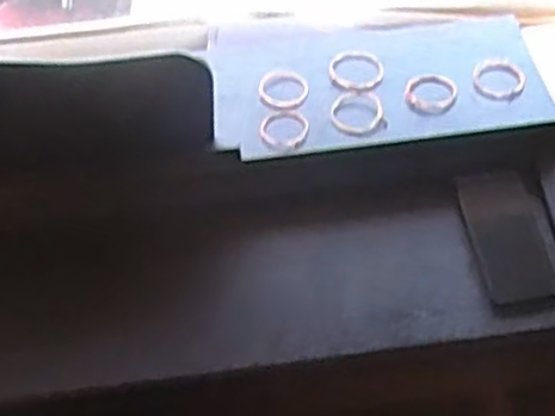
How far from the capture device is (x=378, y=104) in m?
0.964

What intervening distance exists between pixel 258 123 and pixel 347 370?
82.4 centimetres

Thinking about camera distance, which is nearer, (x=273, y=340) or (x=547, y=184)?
(x=273, y=340)

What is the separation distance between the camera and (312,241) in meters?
0.924

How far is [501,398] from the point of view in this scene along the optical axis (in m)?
1.554

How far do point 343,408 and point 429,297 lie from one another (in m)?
0.820

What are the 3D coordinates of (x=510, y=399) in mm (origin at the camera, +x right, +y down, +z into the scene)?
(449, 370, 1547)

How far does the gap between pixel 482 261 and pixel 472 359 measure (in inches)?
29.97

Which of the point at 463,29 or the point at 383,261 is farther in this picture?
the point at 463,29

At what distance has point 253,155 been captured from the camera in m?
0.931

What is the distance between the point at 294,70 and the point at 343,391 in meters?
0.832

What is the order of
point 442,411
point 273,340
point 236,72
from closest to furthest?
point 273,340 → point 236,72 → point 442,411

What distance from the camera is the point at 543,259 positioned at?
885 millimetres

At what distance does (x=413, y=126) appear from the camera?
94.3cm

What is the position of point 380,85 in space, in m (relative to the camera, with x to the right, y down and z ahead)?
(0.127, -0.151, 0.992)

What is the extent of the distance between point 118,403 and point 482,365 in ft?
2.371

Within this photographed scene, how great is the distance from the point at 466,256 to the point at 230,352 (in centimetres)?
28.2

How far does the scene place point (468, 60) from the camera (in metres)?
1.014

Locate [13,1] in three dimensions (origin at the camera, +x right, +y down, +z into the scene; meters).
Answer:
(-0.851, -0.667, 2.632)

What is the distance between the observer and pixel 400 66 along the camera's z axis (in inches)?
39.84

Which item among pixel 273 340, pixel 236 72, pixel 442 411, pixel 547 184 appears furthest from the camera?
pixel 442 411

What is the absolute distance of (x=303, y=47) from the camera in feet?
3.477

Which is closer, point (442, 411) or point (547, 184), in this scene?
point (547, 184)
